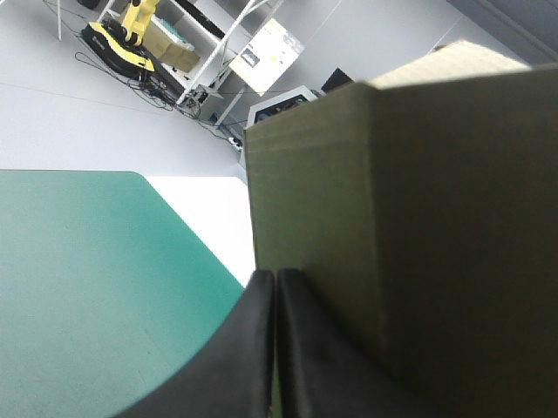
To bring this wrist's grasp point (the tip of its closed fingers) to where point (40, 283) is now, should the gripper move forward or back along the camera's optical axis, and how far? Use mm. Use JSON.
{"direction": "forward", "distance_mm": 463}

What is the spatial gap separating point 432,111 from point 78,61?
13.889ft

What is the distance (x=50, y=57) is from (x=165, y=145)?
44.01 inches

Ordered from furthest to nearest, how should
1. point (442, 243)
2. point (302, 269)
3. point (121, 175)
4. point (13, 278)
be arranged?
point (121, 175)
point (13, 278)
point (302, 269)
point (442, 243)

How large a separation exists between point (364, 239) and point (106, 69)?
14.800 ft

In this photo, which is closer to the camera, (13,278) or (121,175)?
(13,278)

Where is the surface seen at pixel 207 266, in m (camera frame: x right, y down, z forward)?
(-0.142, 0.165, 0.894)

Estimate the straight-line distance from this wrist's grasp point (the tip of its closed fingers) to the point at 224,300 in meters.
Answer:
0.75

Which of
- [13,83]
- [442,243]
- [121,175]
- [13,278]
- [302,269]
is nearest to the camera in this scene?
[442,243]

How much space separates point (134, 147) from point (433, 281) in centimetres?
332.0

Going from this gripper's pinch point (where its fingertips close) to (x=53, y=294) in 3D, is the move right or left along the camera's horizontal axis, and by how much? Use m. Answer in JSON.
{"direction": "left", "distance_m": 0.298}

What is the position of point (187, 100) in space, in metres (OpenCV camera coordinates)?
(-1.020, -1.007, 4.977)

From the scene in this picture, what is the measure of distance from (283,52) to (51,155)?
314.4cm

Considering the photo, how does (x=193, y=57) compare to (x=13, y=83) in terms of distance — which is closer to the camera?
(x=13, y=83)

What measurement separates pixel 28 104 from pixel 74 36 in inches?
75.89

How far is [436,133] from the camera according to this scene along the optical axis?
71 millimetres

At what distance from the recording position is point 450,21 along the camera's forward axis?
4.67 m

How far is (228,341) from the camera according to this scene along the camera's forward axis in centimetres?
8.0

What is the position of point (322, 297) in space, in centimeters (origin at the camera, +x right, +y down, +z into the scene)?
(1.1, 2.6, 10.1)

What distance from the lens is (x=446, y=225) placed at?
7.3 centimetres

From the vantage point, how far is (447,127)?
2.79 inches

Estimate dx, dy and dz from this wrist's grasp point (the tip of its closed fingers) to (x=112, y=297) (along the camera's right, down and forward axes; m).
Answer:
(-0.245, 0.133, 0.530)

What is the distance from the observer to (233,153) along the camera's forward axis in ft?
15.67

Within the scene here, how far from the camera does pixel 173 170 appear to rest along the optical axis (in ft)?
11.01

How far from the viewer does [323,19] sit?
16.227ft

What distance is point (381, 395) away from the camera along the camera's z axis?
63 millimetres
